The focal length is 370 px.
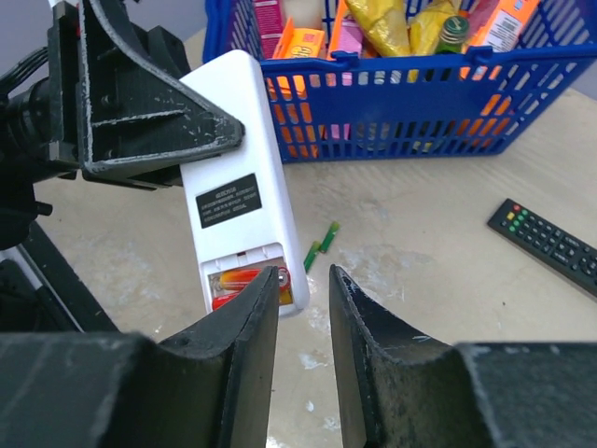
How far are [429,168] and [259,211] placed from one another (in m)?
0.404

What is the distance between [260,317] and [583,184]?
21.80 inches

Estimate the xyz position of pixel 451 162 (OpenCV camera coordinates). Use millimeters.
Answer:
(205, -94, 514)

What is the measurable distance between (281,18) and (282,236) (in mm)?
398

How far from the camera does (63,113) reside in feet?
0.614

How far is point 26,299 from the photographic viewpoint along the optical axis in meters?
0.469

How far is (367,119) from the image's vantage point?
0.428m

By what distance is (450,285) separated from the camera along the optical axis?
0.447 meters

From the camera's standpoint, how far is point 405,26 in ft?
1.538

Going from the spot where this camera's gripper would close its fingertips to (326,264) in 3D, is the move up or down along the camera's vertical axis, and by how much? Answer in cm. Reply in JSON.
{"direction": "down", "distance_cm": 2.7}

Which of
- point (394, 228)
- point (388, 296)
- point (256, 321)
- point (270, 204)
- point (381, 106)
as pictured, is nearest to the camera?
point (256, 321)

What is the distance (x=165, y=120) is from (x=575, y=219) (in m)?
0.506

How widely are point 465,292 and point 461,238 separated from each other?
0.071 m

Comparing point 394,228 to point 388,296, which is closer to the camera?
point 388,296

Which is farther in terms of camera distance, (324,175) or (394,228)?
(324,175)

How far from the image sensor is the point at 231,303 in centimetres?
10.2

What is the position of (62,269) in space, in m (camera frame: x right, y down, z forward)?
(-0.336, 0.055, 0.500)

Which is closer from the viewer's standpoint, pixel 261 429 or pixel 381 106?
pixel 261 429

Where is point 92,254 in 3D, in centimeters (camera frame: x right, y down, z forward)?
(-29.5, 3.4, 50.4)

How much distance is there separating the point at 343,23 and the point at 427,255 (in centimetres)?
32.5

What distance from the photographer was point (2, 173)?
0.815ft

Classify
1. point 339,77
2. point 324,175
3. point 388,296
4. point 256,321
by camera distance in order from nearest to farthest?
point 256,321
point 339,77
point 388,296
point 324,175

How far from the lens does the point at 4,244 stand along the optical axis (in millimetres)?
276

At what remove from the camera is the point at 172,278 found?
1.575 feet

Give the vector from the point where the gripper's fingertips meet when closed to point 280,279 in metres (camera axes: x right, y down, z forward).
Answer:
(-0.010, 0.004, 0.016)

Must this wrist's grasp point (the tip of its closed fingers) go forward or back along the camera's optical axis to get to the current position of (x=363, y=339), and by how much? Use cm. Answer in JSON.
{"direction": "back", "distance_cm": 7.2}

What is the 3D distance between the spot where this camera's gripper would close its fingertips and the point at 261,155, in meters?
0.059
